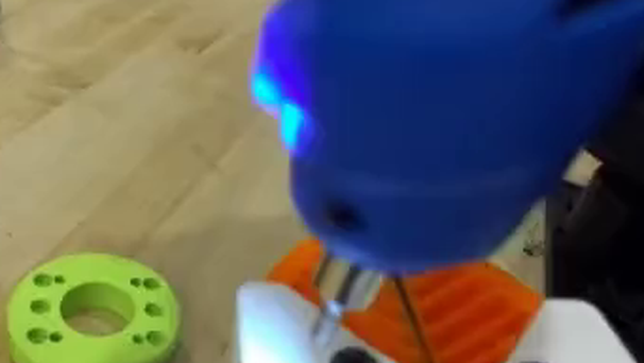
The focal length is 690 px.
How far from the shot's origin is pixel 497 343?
0.429 ft

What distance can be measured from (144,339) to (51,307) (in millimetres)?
51

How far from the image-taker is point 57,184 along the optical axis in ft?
1.471

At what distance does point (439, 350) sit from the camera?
128 mm

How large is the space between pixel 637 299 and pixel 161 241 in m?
0.317

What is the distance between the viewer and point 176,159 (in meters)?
0.511

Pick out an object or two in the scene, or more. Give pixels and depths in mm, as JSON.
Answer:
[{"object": "green disc", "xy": [93, 326], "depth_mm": 351}]

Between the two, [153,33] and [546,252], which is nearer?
[546,252]

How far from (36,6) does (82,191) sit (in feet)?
1.090

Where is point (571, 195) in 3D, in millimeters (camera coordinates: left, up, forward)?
(-198, -12, 598)

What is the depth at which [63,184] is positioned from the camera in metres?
0.450

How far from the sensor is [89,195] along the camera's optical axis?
0.448m

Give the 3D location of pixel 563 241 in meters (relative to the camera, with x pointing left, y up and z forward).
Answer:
(-0.167, -0.042, 0.518)

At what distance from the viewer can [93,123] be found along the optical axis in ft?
1.720

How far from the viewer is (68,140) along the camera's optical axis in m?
0.495

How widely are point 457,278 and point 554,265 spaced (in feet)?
1.252

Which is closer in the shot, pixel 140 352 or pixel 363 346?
pixel 363 346

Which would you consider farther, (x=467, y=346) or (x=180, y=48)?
(x=180, y=48)
